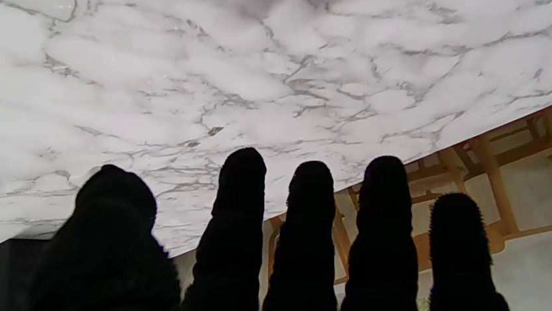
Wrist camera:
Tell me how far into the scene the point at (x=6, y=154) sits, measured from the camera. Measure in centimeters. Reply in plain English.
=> Roughly 24.1 cm from the viewpoint.
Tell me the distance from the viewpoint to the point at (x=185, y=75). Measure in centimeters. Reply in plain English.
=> Close to 20.2 cm.
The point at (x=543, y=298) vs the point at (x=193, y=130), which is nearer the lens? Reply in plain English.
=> Going with the point at (x=193, y=130).
